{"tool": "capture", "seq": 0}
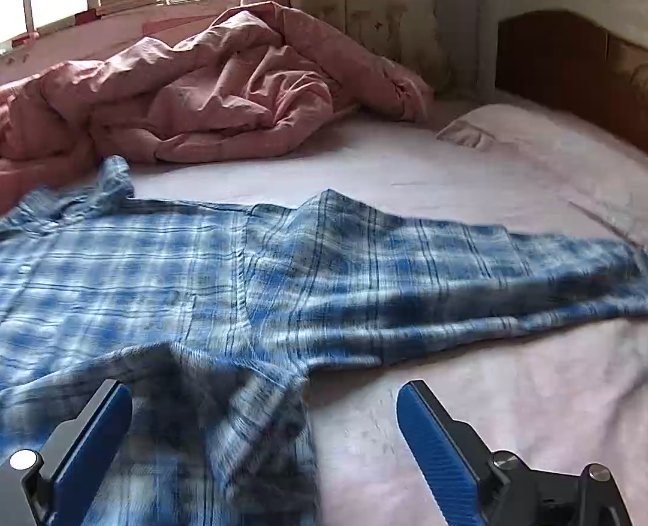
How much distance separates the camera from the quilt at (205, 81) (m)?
Around 0.583 metres

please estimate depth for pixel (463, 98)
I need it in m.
Around 1.111 metres

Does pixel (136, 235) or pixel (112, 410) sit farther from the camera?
Pixel (136, 235)

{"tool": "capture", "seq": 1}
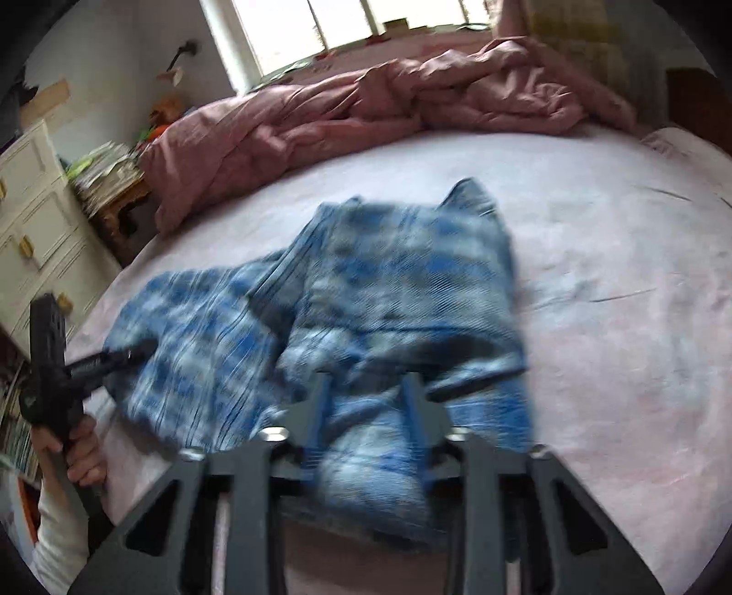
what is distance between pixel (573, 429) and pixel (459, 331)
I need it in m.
Around 0.094 metres

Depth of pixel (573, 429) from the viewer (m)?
Around 0.118 metres

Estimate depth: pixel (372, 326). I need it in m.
Around 0.157 metres

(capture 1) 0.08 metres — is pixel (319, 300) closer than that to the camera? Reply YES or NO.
NO

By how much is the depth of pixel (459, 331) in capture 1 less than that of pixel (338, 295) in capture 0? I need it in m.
0.142 metres

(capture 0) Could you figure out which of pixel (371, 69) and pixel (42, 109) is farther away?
Pixel (371, 69)

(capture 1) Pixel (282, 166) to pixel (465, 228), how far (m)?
Around 0.585 metres

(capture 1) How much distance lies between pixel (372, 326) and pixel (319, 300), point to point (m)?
Around 0.039 metres

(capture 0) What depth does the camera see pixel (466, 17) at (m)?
Around 1.083 metres

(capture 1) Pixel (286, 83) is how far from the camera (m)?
Around 1.065 metres

